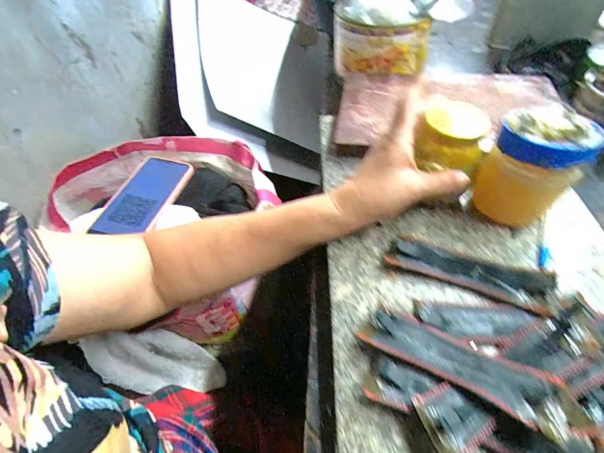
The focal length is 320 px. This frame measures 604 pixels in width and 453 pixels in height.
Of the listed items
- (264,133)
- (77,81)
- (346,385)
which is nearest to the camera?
(346,385)

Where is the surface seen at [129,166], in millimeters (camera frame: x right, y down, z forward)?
(-284, -99, 534)

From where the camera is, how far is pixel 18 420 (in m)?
0.19

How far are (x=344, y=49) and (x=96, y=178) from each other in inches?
18.17

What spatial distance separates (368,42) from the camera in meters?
0.47

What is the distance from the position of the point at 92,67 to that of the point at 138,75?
199 mm

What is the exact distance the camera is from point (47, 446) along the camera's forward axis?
19.5 cm

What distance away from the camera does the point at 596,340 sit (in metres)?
0.24

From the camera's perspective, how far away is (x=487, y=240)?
32.6cm

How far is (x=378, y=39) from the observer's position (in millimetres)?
464

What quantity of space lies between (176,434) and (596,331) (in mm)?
400

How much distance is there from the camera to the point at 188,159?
548 mm

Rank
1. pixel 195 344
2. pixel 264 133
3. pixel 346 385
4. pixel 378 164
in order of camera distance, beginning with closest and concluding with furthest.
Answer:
pixel 346 385 → pixel 378 164 → pixel 195 344 → pixel 264 133

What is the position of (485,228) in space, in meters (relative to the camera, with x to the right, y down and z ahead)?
(0.189, 0.002, 0.334)

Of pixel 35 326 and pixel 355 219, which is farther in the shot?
pixel 355 219

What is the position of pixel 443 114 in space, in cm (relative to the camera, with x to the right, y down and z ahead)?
(13.4, -10.6, 30.7)

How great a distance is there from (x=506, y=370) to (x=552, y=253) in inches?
5.56

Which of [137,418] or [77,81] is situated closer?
[137,418]

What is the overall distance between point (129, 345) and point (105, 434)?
0.22 metres

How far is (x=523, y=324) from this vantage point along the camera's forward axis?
0.26 meters

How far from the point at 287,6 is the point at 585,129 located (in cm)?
127.2

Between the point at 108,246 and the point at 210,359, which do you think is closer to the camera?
the point at 108,246

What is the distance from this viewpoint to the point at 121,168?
53.7cm
